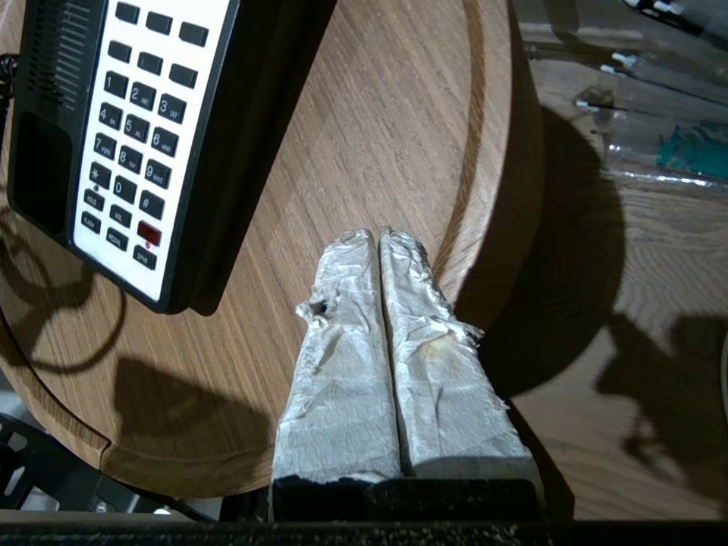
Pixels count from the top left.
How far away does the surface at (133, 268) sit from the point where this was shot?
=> 9.4 inches
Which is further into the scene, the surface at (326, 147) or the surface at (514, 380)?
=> the surface at (514, 380)
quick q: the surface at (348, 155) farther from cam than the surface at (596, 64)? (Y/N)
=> N
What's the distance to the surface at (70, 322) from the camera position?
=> 12.2 inches
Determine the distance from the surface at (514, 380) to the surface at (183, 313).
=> 25.6 inches
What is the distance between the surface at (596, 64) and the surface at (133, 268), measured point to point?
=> 26.8 inches
